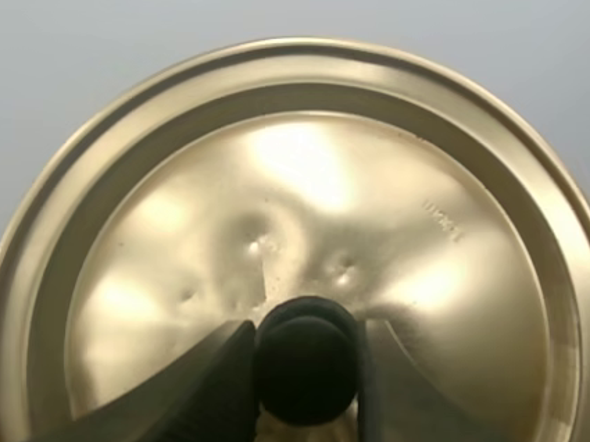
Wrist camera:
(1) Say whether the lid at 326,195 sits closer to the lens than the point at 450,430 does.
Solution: no
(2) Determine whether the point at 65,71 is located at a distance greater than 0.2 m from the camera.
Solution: yes
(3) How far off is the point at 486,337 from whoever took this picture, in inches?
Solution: 5.5 in
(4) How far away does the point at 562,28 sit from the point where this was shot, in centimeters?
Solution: 45.1 cm
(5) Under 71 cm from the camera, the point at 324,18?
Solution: yes
